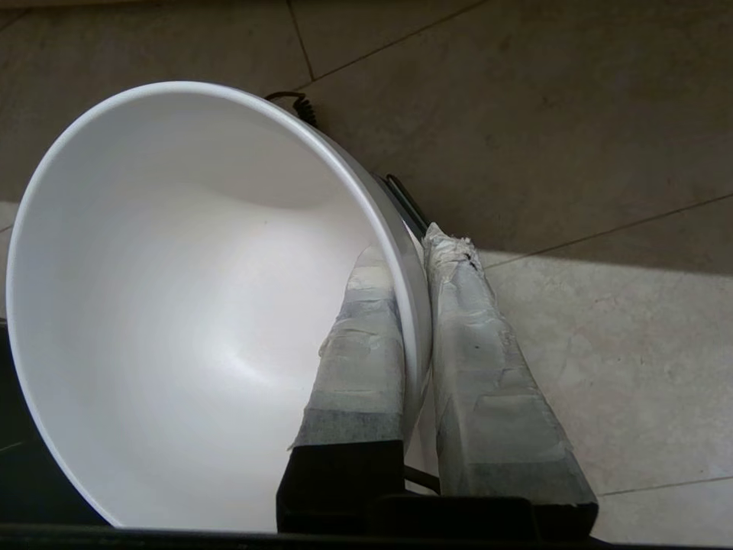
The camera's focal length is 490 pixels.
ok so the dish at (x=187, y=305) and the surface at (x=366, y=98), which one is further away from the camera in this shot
surface at (x=366, y=98)

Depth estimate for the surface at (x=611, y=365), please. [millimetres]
633

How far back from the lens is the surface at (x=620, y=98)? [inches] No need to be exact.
24

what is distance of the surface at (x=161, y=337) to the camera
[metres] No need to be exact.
0.16

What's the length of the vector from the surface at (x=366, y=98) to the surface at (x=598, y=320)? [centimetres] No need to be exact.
44

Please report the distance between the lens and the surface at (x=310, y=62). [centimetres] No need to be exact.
74

